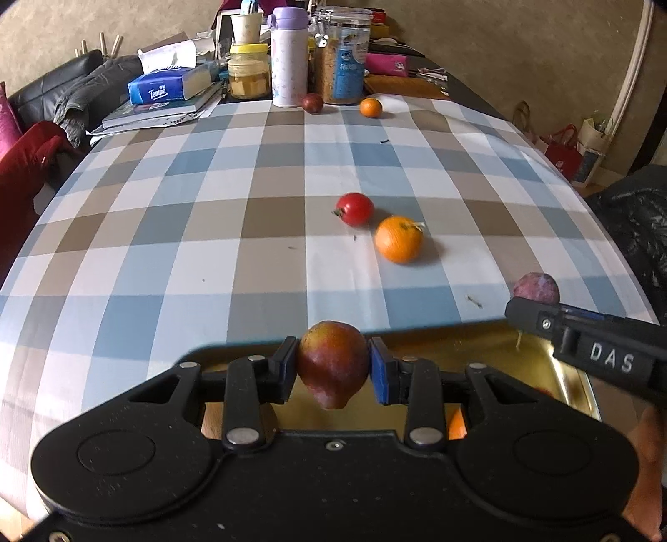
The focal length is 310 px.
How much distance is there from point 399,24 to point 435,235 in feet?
4.99

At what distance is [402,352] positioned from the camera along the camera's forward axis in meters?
0.21

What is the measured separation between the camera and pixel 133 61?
708 millimetres

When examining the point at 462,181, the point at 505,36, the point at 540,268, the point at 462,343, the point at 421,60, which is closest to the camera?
the point at 462,343

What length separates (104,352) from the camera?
0.20 meters

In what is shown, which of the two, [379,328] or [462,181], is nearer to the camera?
[379,328]

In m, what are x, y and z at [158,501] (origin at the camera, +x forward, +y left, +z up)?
(0.036, 0.031, -0.040)

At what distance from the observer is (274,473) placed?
0.05 metres

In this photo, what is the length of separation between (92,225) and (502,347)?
1.500 feet

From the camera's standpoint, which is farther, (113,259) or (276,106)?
(276,106)

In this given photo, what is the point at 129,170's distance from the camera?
366 millimetres

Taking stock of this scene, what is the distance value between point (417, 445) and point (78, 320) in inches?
11.94

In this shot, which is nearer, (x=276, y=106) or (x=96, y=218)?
(x=96, y=218)

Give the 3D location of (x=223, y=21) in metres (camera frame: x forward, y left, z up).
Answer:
(0.647, 0.331, 0.736)

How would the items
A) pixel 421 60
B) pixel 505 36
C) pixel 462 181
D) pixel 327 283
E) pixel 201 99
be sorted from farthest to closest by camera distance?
pixel 505 36
pixel 421 60
pixel 201 99
pixel 462 181
pixel 327 283

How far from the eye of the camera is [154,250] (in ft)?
0.90

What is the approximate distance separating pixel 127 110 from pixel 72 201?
295 mm

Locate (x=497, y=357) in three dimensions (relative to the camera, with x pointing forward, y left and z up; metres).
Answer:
(0.219, -0.130, -0.069)

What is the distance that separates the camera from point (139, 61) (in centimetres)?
72.9

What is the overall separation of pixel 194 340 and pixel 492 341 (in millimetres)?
236

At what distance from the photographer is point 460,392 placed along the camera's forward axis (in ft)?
0.29

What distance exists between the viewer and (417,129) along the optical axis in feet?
1.53

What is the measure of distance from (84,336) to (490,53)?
200.5 cm
